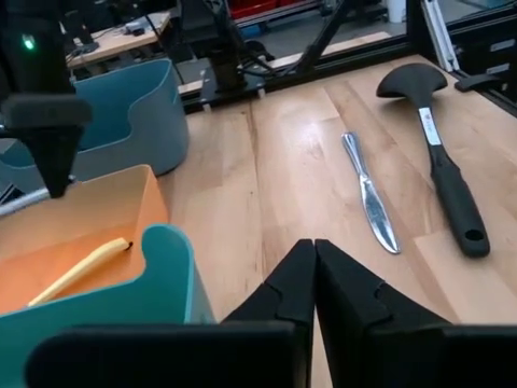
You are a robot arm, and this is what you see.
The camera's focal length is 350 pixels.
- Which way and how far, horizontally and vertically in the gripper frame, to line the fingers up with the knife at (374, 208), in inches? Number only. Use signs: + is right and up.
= (3.4, -3.2)
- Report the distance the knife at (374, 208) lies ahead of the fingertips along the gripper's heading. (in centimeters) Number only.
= 24.7
